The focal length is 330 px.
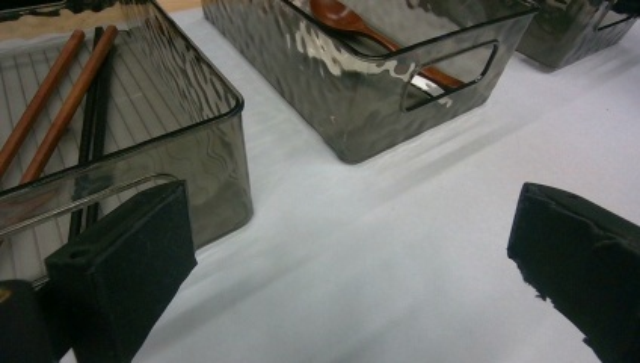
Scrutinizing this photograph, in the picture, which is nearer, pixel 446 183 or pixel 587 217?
pixel 587 217

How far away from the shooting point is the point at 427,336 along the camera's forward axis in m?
0.15

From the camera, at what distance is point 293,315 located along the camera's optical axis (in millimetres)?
153

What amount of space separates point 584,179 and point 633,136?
81mm

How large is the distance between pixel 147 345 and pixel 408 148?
0.619 feet

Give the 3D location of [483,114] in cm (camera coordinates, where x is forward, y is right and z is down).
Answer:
(26.4, 13.2, -5.5)

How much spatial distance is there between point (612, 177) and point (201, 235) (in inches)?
10.67

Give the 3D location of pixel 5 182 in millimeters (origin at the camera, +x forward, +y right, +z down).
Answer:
(185, -179, 0)

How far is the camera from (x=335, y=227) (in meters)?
0.18

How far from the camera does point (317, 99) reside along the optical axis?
21.3 cm

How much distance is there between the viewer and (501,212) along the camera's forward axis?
0.657 feet

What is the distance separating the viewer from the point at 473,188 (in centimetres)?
21.1

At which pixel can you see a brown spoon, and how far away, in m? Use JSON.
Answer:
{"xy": [355, 23], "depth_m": 0.319}

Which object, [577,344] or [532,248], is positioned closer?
[532,248]

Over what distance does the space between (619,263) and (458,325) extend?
0.357 feet

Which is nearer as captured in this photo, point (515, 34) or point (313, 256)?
point (313, 256)

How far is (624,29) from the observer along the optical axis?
340 mm

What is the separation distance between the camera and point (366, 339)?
0.15 m
